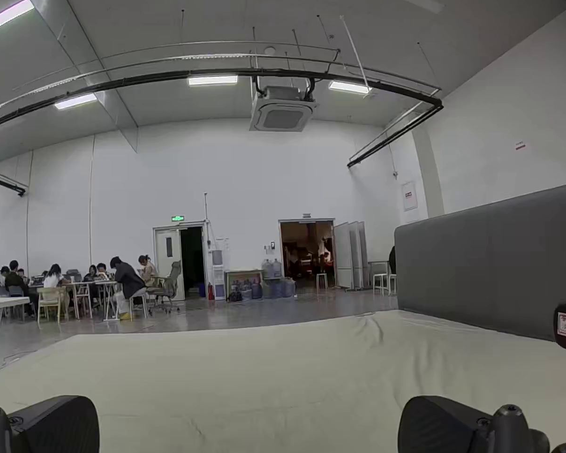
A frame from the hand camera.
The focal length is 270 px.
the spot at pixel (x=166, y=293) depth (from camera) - 4.86 metres.
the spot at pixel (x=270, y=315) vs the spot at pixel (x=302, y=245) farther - The spot at pixel (x=302, y=245).
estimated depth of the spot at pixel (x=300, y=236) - 8.15 metres.
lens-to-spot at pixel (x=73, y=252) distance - 5.98 metres.
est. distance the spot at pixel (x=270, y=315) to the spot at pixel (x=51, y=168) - 8.02 metres.
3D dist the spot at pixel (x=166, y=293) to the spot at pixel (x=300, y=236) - 4.47 metres.
